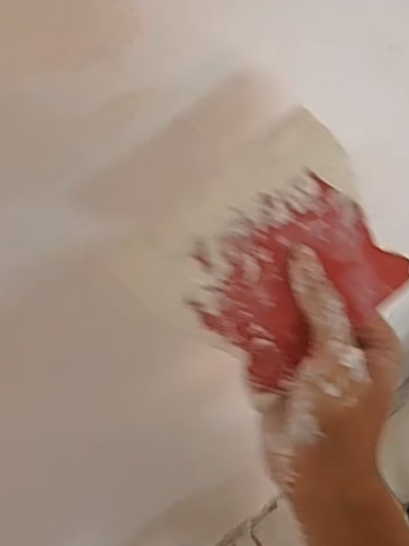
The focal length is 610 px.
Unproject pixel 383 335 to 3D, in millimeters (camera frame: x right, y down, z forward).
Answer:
(90, 32, 296)

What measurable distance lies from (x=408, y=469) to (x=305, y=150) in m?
1.25

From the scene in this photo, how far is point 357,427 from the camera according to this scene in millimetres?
273

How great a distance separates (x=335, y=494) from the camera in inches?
11.10

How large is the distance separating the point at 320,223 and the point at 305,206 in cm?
1.2

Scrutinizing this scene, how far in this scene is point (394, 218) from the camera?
736 mm

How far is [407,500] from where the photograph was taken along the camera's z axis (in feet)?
4.12

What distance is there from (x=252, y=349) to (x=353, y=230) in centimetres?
7.8

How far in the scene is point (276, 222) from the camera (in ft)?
0.98

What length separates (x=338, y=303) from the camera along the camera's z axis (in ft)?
0.91

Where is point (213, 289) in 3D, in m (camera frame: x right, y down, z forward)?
(0.005, 0.008, 0.299)

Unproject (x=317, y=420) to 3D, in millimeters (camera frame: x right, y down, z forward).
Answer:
(52, 67, 270)

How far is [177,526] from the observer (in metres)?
1.00

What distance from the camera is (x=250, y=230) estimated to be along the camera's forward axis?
0.30 m

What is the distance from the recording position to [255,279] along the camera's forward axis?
0.979 feet

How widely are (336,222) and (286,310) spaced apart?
5.1cm
